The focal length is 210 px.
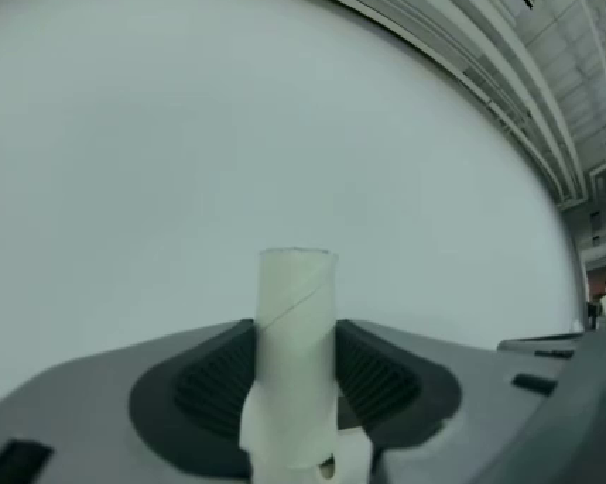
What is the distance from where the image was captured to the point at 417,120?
60.3 cm

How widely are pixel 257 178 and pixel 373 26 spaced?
131.2 cm

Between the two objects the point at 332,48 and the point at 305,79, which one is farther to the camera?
the point at 332,48

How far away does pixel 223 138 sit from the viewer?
1.050ft

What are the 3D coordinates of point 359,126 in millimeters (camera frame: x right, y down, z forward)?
(139, -279, 462)

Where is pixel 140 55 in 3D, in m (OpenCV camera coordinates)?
(-0.363, -0.400, 0.292)

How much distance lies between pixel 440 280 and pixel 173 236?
19.90 inches

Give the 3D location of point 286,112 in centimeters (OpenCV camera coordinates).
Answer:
(-3.5, -26.6, 38.7)

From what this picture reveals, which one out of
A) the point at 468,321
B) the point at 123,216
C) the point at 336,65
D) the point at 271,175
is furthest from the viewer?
the point at 336,65

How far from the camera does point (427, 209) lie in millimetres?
471

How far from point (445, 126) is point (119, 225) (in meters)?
1.051

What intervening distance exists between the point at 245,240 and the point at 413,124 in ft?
2.105

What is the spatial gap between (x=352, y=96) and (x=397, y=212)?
34.9 cm

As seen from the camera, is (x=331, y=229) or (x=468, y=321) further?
(x=468, y=321)

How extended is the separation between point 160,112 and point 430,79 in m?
1.269

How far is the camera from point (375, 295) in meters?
0.349

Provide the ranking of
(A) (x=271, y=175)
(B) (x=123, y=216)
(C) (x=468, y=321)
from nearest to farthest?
(B) (x=123, y=216)
(A) (x=271, y=175)
(C) (x=468, y=321)

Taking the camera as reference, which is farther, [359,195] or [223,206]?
[359,195]

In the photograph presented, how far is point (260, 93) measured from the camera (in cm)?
37.7

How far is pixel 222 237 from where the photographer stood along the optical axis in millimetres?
282

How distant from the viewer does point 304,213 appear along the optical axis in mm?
340

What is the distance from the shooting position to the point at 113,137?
9.74 inches

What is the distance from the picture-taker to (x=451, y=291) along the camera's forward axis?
42.8cm
